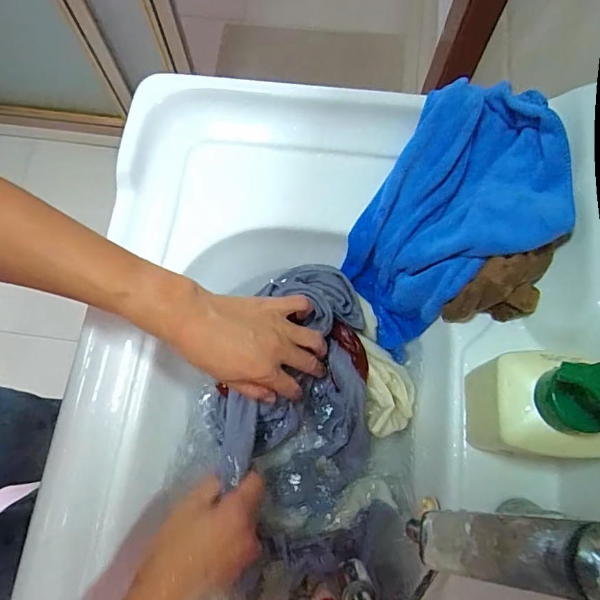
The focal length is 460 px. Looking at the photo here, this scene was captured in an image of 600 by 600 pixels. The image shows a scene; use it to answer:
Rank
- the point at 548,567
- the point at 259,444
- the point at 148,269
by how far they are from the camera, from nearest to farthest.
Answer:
the point at 548,567 < the point at 148,269 < the point at 259,444

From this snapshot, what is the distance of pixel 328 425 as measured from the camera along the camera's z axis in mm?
481

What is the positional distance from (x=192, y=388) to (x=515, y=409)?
0.318 meters

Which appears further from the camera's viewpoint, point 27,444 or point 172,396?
point 27,444

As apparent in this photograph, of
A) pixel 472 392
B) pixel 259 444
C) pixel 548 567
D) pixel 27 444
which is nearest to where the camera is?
pixel 548 567

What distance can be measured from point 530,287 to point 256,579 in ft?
1.259

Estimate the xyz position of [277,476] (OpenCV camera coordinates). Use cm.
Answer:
(-2.3, 18.6, 48.4)

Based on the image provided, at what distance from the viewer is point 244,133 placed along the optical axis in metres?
0.504

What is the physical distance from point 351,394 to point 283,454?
99 millimetres

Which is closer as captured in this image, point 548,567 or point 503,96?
point 548,567

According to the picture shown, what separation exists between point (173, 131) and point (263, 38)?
4.158 feet

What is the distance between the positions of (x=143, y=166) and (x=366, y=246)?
252 mm

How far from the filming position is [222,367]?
395mm

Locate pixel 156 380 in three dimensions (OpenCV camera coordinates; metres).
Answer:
(-0.154, 0.086, 0.492)

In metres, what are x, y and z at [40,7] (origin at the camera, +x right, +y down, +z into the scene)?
(-0.573, -0.647, 1.013)

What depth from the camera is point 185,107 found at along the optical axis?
49.4 centimetres

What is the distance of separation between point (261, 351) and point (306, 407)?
0.118 metres

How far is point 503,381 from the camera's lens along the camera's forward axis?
34.3 centimetres

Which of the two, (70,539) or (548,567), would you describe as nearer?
(548,567)

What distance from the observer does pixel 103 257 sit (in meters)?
0.350

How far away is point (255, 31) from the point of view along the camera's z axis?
5.061ft

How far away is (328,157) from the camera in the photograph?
50.3 centimetres

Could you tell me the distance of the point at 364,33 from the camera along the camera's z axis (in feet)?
5.034
